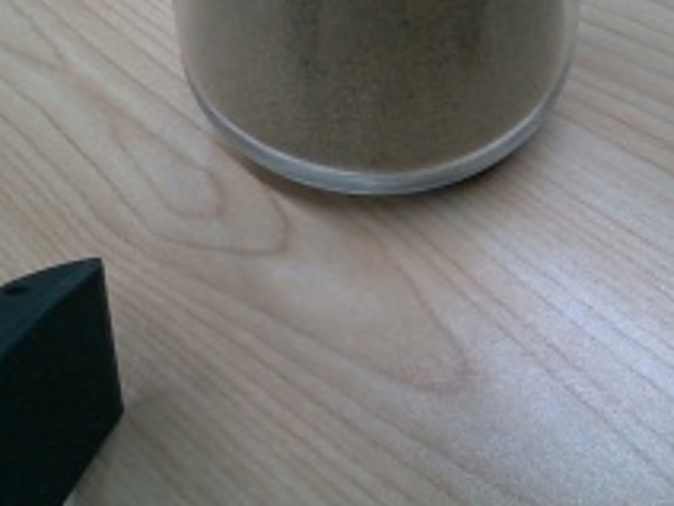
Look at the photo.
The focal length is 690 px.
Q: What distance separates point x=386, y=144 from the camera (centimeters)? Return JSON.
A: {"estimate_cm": 9.4}
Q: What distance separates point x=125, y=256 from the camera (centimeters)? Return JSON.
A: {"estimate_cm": 10.1}
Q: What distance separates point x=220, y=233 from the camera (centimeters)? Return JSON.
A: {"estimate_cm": 10.3}
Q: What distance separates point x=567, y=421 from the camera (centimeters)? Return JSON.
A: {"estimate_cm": 8.4}
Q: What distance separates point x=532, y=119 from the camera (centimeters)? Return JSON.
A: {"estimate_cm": 10.0}
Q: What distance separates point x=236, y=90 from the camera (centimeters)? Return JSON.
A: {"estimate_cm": 9.6}
